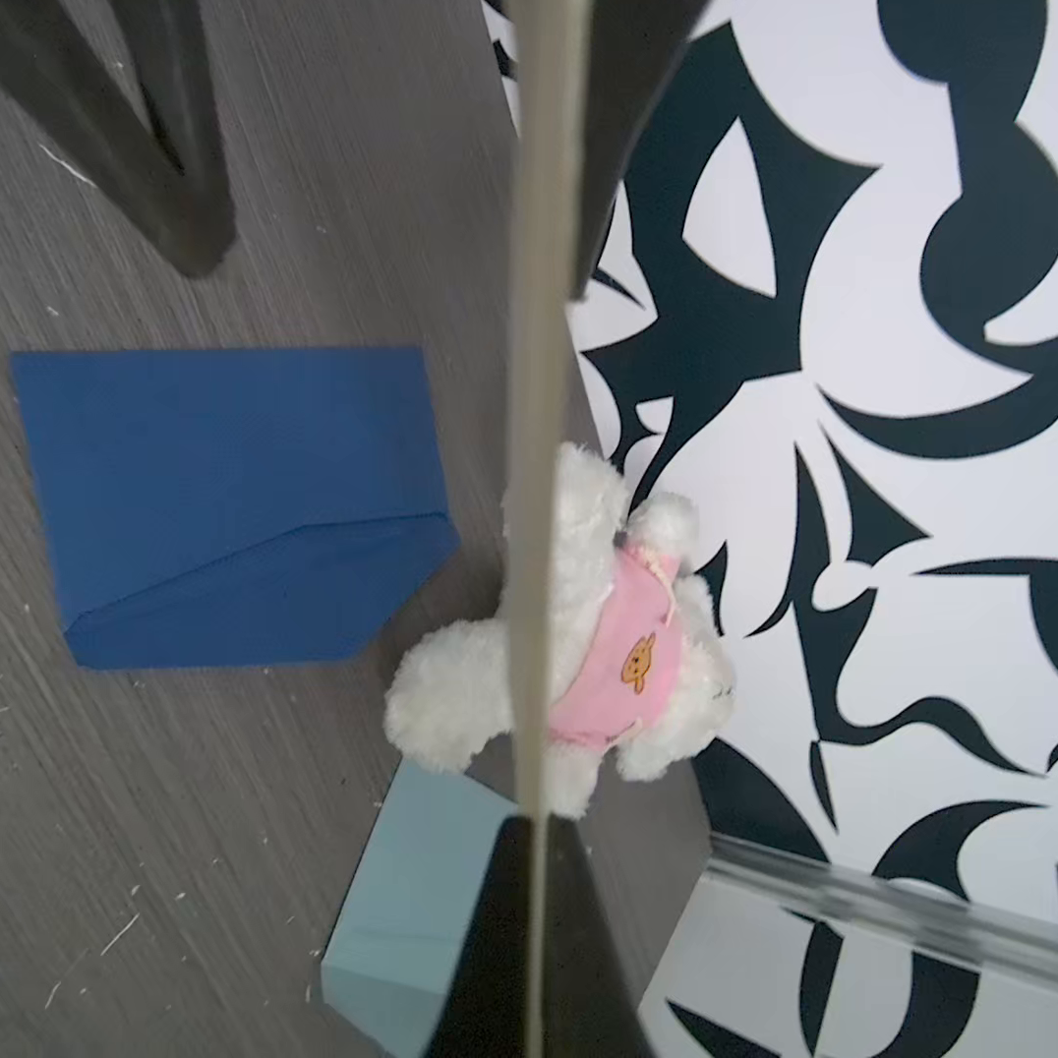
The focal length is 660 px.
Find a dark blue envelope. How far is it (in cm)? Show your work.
Location: (244, 506)
Endpoints: (41, 511), (446, 502)
Size in pixels = √((446 - 41)² + (511 - 502)²) = 405 px
Actual size ≈ 21.1 cm
Distance = focal length × actual size / size in pixels = 660 × 21.1 / 405 = 34.4 cm
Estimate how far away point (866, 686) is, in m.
0.572
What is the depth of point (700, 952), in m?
0.660
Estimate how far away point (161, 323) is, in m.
0.315
